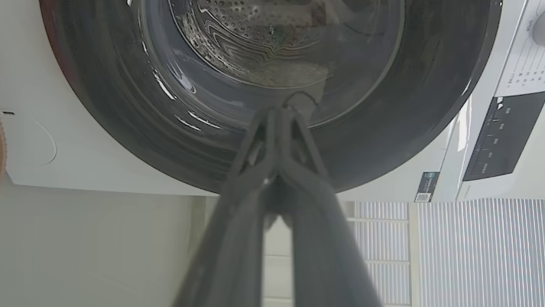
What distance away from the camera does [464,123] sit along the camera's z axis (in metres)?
0.51

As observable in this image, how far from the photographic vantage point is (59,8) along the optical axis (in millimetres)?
394

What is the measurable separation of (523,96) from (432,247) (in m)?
1.66

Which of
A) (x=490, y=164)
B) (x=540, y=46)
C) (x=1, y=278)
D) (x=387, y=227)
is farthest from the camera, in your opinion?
(x=387, y=227)

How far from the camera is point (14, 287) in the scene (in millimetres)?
739

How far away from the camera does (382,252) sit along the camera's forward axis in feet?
6.94

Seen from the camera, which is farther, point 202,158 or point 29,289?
point 29,289

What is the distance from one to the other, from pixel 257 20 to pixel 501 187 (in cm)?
47.2

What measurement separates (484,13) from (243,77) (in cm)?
32.2

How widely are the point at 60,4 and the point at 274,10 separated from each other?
0.25 m

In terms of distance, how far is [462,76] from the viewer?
16.20 inches

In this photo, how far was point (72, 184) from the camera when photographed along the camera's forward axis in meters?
0.65

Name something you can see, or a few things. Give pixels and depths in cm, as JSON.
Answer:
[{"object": "door", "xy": [102, 60], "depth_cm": 43.4}]

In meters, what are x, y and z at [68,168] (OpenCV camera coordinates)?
(-0.333, 0.023, 0.622)

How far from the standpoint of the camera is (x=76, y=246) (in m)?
0.94

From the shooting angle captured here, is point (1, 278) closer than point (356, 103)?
No

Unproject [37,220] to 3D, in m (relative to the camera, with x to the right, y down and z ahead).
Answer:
(-0.475, 0.133, 0.783)

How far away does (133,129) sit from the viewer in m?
0.49
